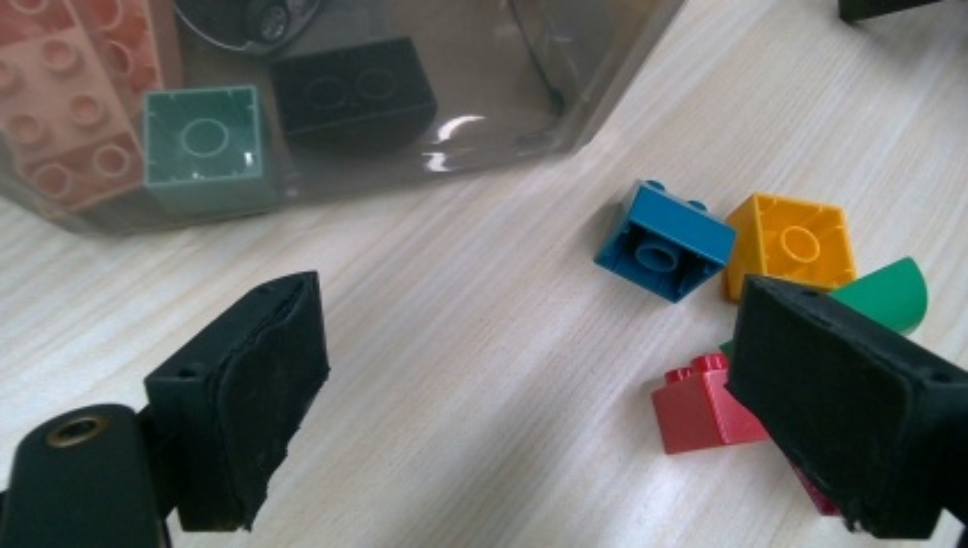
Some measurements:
**depth from camera for the teal toy brick seen at 206,165
I need it in cm. Just the number.**
14.4

**Measure the width of the teal toy brick seen at 206,165 from the image. I need it in cm. Just the number.**
3.3

